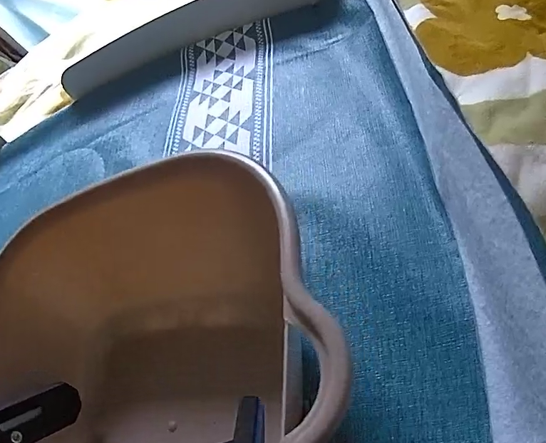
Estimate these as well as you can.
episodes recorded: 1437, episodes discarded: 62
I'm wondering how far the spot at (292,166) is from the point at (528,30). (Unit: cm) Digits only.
43.5
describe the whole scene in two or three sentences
an empty-looking brownish-pink plastic tub with a curved rim fills the lower left, resting on a blue cloth that has a band of white and blue triangles. a pale, straight-edged object lies at the top, and fabric with mustard, white and greenish patches shows at the upper right. dark parts, probably of the gripper, poke in along the bottom.
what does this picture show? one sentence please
a brownish-pink plastic container sits on a blue cloth with a white patterned stripe, with dark gripper parts showing at the bottom edge.
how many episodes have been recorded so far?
1437 episodes
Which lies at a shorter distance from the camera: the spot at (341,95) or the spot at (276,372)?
spot at (276,372)
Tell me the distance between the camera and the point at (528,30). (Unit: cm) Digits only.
43.5
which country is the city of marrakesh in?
morocco
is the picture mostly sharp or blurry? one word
sharp
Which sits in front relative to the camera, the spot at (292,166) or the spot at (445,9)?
spot at (292,166)
